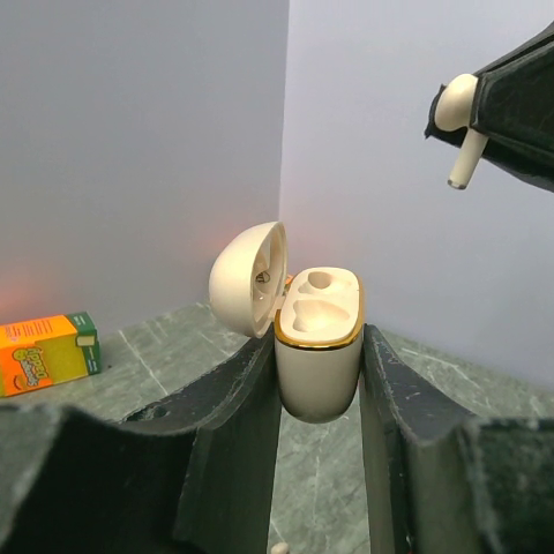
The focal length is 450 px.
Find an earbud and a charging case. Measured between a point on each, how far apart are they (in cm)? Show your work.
Earbud: at (455, 100), depth ≈ 12.9 cm
Charging case: at (316, 314), depth ≈ 12.4 cm
Offset across the image ≈ 7.3 cm
Depth offset = 12.9 - 12.4 = 0.5 cm
Straight-line distance = √(offset across the image² + depth offset²) = √(7.3² + 0.5²) = 7.3 cm
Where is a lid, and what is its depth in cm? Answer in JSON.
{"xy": [249, 270], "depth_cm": 10.8}
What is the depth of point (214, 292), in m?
0.109
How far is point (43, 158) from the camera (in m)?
0.599
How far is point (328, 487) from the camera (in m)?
0.493
